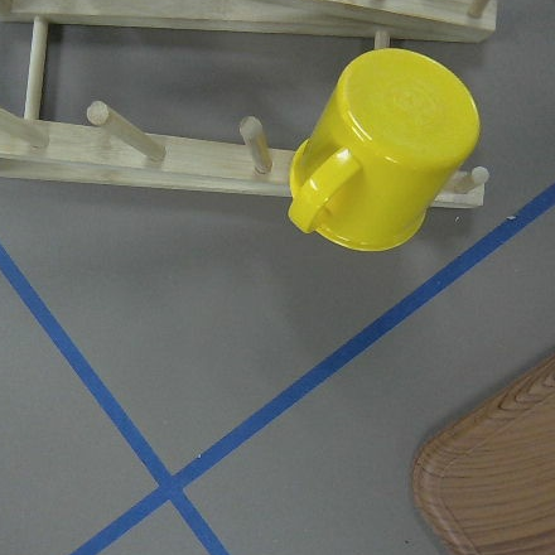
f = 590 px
Hey, which is nearer the camera, the wooden rack at <163, 153> or the yellow cup at <386, 148>?
yellow cup
Width of the yellow cup at <386, 148> please. Answer in cm. Roughly is fine. Digits only.
6
how long is the thing, the yellow cup at <386, 148>
Answer in cm. Roughly is fine. Digits only.
9
